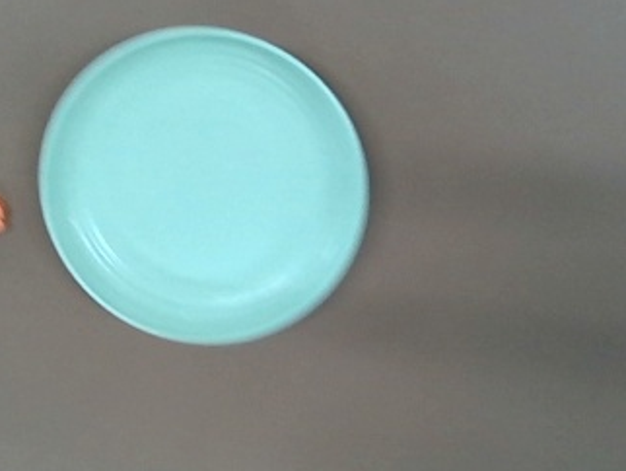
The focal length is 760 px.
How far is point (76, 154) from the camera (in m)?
0.470
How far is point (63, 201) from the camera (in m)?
0.475
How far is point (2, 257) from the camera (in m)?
0.508
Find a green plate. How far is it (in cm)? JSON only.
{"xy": [205, 172], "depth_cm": 47.3}
